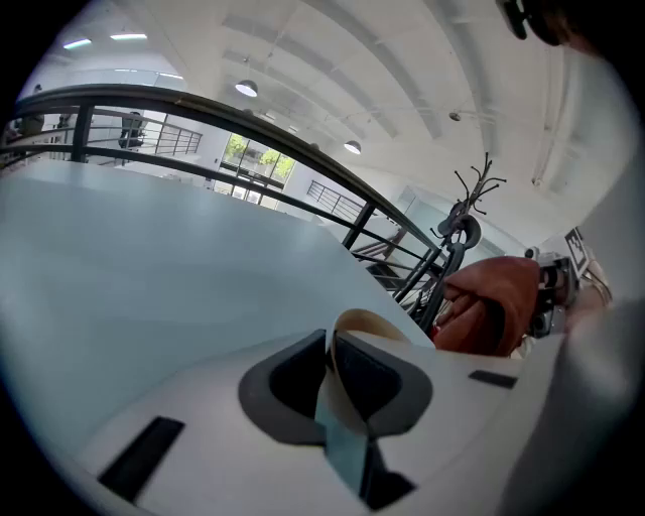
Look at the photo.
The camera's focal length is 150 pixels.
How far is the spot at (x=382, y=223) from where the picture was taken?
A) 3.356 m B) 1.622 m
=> A
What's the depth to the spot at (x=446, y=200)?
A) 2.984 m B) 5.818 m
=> A
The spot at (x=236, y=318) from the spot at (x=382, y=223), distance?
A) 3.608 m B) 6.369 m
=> A
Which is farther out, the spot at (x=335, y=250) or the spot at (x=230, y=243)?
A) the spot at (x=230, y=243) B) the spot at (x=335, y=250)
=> B
